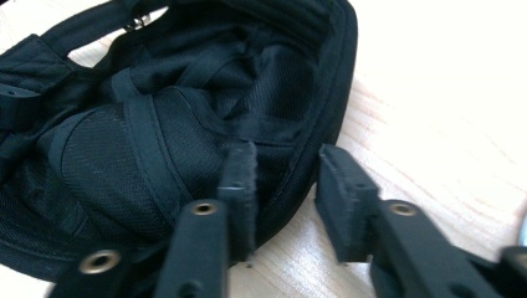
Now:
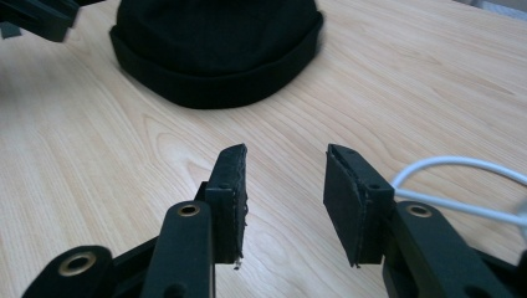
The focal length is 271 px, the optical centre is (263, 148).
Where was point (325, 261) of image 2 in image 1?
out of view
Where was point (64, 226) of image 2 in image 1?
out of view
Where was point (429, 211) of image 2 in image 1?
on the gripper
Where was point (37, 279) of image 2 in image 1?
on the gripper
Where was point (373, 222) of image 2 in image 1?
on the gripper
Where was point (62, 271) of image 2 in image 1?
on the gripper
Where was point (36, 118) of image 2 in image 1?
out of view
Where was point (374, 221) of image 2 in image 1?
on the gripper
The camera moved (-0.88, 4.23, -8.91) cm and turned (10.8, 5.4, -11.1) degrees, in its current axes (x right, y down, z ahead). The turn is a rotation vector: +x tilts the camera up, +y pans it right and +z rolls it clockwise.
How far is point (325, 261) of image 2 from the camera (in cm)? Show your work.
Same point in image 1: out of view, so can't triangulate
Estimated depth ~ 15.8 cm
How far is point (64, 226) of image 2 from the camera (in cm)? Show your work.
Same point in image 1: out of view, so can't triangulate
Estimated depth ~ 17.1 cm
